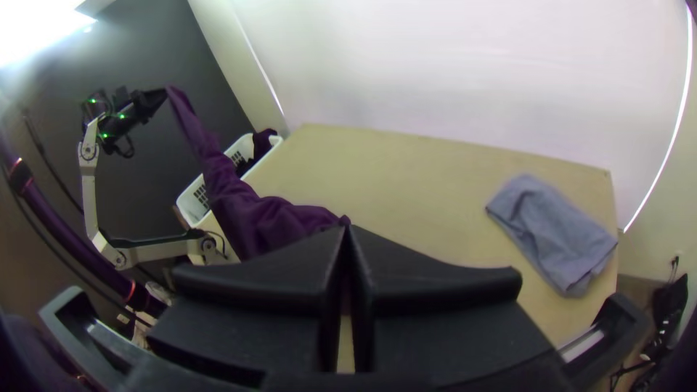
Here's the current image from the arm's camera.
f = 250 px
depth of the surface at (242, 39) About 118.9 centimeters.
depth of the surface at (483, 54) About 58.6 centimeters.
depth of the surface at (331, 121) About 123.9 centimeters.
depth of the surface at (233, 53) About 135.1 centimeters.
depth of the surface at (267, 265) About 5.2 centimeters.
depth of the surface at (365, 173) About 74.2 centimeters.
